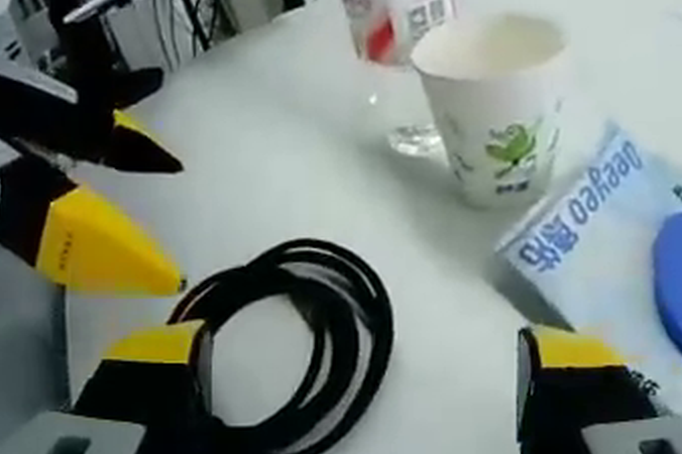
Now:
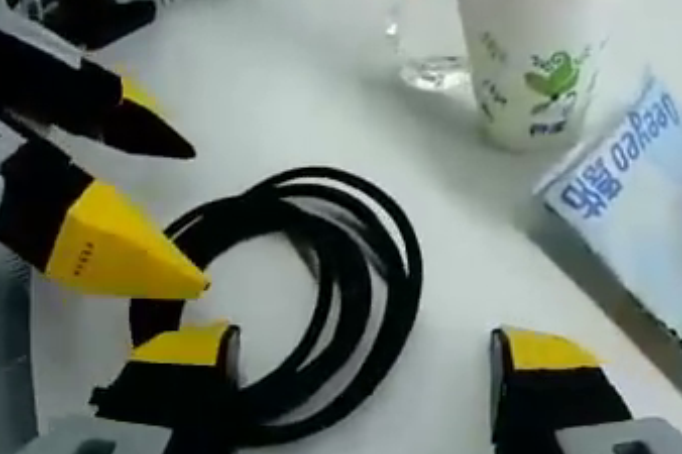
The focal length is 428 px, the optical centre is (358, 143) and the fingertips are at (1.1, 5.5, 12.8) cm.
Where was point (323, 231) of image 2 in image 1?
[318, 292]
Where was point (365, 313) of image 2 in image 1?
[354, 358]
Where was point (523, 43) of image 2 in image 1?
[480, 120]
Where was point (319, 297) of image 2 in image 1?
[315, 347]
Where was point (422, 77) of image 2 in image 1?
[406, 142]
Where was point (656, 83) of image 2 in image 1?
[619, 133]
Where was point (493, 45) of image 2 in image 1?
[453, 123]
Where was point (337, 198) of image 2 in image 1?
[331, 264]
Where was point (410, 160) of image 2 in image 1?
[396, 221]
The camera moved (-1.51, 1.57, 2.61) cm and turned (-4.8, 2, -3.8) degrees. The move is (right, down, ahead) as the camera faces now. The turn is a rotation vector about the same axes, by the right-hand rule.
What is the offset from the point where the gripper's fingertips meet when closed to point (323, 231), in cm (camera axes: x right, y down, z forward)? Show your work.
Match in image 1: (318, 292)
Lens distortion: too large to triangulate
Depth ~ 16.0 cm
Right of the camera = (x - centre x) * depth / focal length = (323 - 358) * 16.0 / 428 = -1.3 cm
Down from the camera = (y - centre y) * depth / focal length = (231 - 143) * 16.0 / 428 = 3.3 cm
Offset = (right, down, depth) - fingertips = (-1.3, 3.3, 16.0) - (1.1, 5.5, 12.8) = (-2.4, -2.2, 3.2) cm
Between the fingers? no
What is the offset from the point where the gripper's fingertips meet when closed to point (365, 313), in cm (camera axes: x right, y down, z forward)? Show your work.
Match in image 1: (354, 358)
Lens distortion: too large to triangulate
Depth ~ 12.9 cm
Right of the camera ~ 0.2 cm
Down from the camera ~ 5.4 cm
Offset = (right, down, depth) - fingertips = (0.2, 5.4, 12.9) - (1.1, 5.5, 12.8) = (-0.9, -0.1, 0.1) cm
Between the fingers? yes
